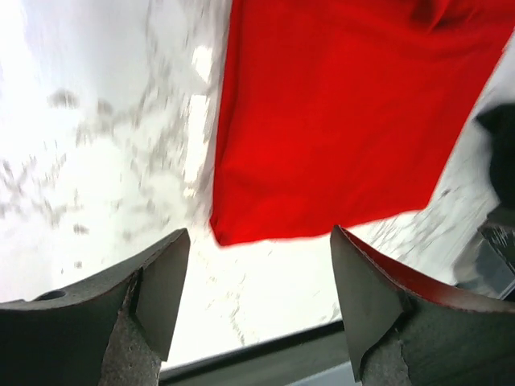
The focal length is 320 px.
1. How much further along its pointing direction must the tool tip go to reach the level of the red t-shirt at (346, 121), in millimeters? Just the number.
126
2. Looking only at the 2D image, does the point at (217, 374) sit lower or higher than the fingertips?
lower
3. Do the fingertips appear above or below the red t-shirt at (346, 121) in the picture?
below
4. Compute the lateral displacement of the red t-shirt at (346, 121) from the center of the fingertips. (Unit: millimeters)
70 right
